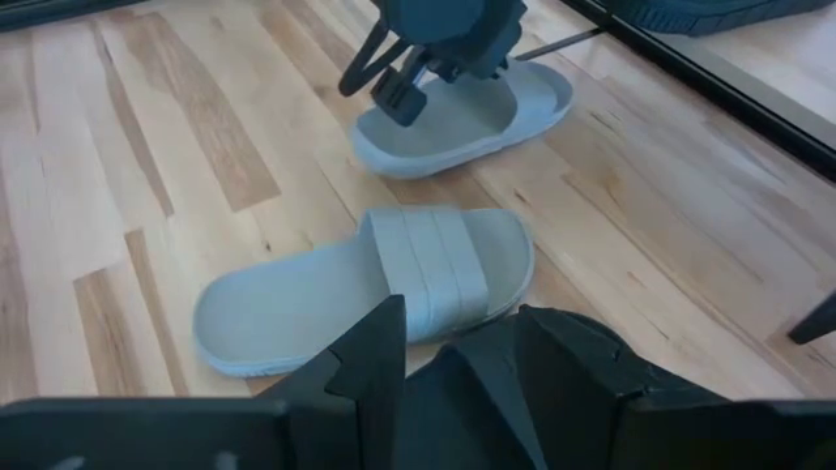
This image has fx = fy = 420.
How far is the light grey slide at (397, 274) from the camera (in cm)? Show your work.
Real span ≈ 25.7 cm
Edges: (193, 321), (532, 244)
Span in the image = √((532 − 193)² + (321 − 244)²) = 348 px
Depth = focal length × real span ÷ span in the image = 420 × 25.7 ÷ 348 = 31.0 cm
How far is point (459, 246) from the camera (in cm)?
30.5
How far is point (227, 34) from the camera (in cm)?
53.4
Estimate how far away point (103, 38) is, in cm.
51.8
